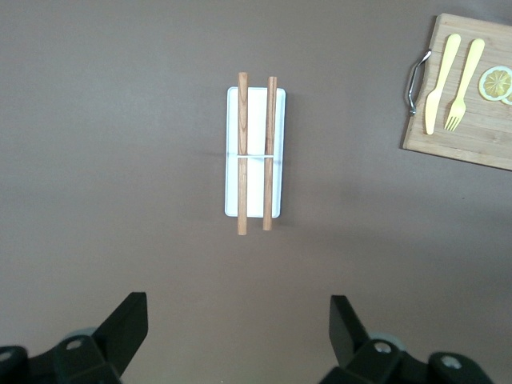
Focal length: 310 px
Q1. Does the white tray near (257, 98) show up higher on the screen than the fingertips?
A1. yes

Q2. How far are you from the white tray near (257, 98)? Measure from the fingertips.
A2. 44.0 cm

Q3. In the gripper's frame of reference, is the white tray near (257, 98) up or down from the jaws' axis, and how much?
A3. 19.8 cm up

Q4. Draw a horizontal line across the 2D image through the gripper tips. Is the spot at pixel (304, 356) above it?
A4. no

